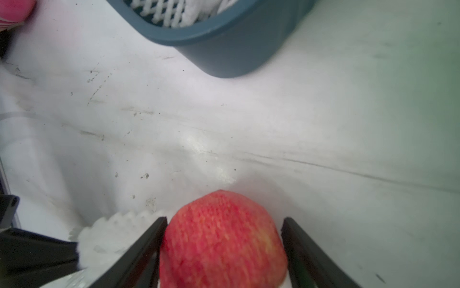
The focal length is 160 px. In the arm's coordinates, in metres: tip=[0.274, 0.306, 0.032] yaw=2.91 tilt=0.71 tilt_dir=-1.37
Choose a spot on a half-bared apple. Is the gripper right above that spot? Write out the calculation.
Half-bared apple: pixel (223, 247)
Going straight down, the gripper lands at: (225, 230)
Gap right in the picture ≈ 0.008 m
Gap up in the picture ≈ 0.002 m
Picture right, in the arm's axes = (cos(yaw), sin(yaw)) = (cos(2.91), sin(2.91)) = (-0.973, 0.230)
Picture up, in the arm's axes = (-sin(yaw), cos(yaw)) = (-0.230, -0.973)
Move = gap right × picture right + gap up × picture up = 0.008 × (-0.973, 0.230) + 0.002 × (-0.230, -0.973) = (-0.008, 0.000) m
Goal = tip + move = (0.274, 0.306) + (-0.008, 0.000) = (0.266, 0.306) m
Distance to move = √((-0.008)² + 0.000²) = 0.008 m
Lined up (within 0.02 m)? 0.008 < 0.02, so yes
